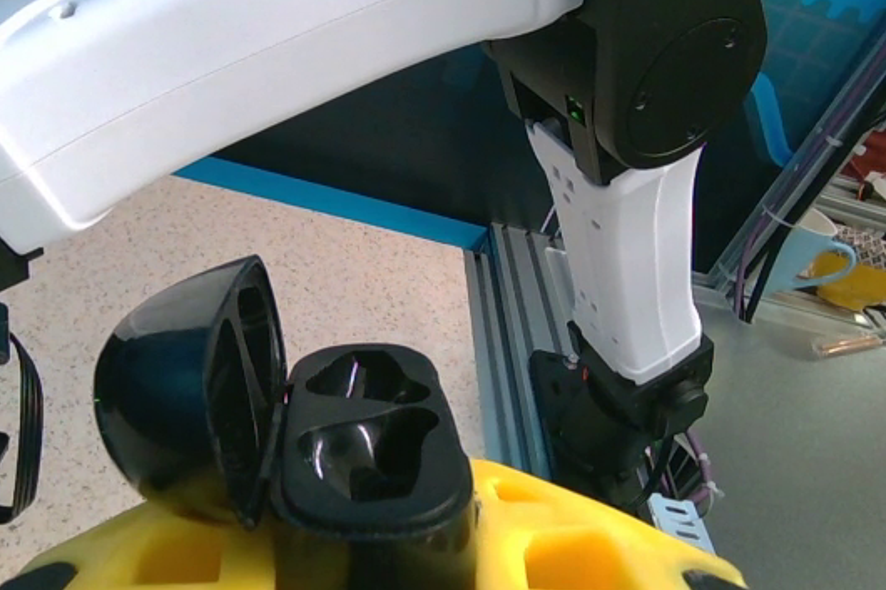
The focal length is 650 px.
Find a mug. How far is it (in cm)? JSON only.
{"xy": [811, 238], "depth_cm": 72.9}
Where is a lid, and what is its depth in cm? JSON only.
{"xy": [191, 368], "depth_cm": 6.0}
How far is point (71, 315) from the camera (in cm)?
49.0
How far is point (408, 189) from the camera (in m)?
0.744
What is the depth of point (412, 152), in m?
0.717
